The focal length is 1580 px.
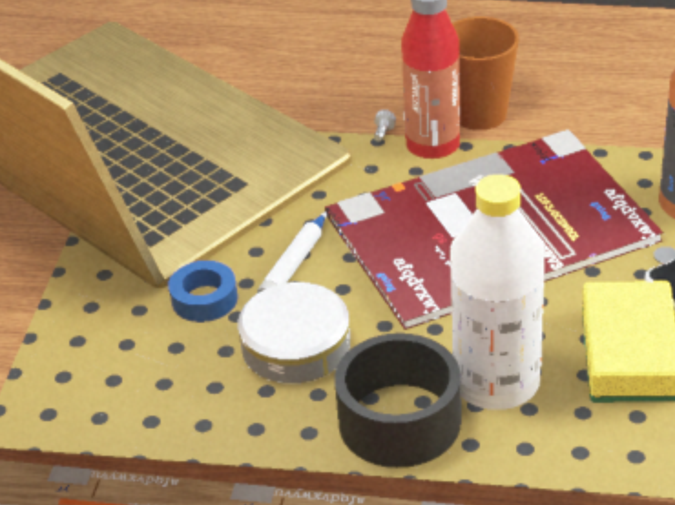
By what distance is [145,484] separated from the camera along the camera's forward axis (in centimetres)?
217.6

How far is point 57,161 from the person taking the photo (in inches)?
48.91

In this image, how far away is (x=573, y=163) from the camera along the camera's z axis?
1.379 metres

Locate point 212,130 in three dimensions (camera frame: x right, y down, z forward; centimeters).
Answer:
(-11.3, -11.0, 144.5)

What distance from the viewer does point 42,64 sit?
1.542 meters

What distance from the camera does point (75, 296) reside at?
1.302m

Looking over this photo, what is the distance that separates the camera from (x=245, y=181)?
138.4 centimetres

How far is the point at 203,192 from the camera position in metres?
1.375

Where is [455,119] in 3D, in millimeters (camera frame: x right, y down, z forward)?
(104, -117, 1396)

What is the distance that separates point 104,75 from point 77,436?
18.01 inches

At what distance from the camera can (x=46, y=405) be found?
1208mm

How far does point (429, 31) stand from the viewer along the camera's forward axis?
52.55 inches

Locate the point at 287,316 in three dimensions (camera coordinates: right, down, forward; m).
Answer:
(-0.038, 0.049, 1.215)
